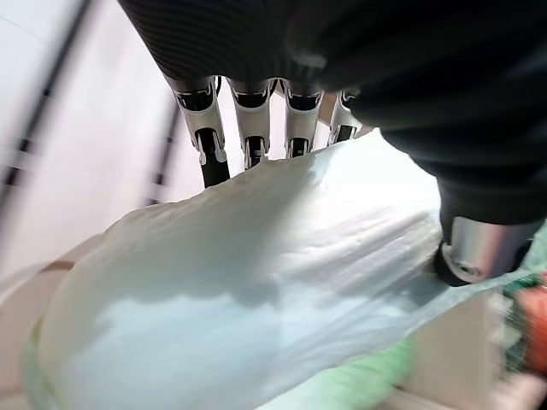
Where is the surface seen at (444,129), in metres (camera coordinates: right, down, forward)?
(0.030, -0.017, 0.049)

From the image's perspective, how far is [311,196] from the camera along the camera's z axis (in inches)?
4.17

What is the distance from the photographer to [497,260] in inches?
3.11

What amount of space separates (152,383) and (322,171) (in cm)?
9.5

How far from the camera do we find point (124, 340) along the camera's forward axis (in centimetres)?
8.8

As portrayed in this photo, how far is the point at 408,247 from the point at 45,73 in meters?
0.218

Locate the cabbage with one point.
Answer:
(255,272)

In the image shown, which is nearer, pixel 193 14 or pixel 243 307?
pixel 193 14

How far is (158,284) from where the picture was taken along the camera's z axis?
0.306ft

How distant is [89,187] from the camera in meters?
0.167

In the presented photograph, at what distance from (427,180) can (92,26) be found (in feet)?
0.729

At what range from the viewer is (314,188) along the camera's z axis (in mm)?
107

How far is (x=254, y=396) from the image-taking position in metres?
0.083

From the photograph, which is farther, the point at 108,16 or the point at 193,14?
the point at 108,16

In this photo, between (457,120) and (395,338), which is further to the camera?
(395,338)

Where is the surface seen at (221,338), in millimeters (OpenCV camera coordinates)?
(-19, 39, 89)

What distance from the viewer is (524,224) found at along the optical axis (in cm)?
6.4

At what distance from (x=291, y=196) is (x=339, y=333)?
0.052 metres
